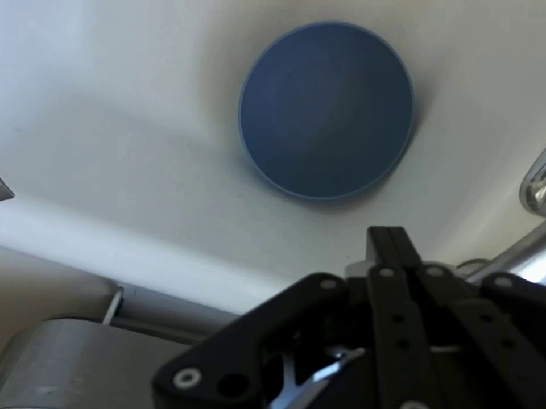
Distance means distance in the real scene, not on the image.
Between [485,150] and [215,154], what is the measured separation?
26.5 cm

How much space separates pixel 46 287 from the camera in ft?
1.112

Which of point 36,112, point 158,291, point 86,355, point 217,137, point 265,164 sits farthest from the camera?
point 217,137

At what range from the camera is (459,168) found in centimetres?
36.3

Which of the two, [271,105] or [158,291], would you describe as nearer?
[158,291]

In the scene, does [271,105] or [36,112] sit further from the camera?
[271,105]

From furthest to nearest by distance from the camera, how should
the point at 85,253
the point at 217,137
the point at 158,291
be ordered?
the point at 217,137
the point at 158,291
the point at 85,253

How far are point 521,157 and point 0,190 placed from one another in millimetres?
363

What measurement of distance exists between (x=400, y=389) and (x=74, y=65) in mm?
431

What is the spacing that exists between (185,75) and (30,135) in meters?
0.157

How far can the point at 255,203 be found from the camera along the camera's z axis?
0.419 meters

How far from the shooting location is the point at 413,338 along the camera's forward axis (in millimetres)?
88

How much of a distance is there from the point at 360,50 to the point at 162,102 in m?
0.205

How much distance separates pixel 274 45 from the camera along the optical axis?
0.375m

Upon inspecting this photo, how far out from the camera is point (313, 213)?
0.451 m

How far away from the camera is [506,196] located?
0.319 meters

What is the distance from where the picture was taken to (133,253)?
1.026 ft

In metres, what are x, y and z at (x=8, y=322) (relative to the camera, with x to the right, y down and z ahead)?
(-0.209, 0.094, 0.353)

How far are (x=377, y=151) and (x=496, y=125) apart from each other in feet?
0.411

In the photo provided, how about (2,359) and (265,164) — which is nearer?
(2,359)

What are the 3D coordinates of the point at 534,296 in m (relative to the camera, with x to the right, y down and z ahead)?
(0.071, 0.025, 0.107)

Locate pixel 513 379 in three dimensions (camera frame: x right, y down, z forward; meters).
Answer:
(0.044, 0.032, 0.072)

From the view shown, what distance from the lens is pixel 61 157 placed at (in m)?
0.337
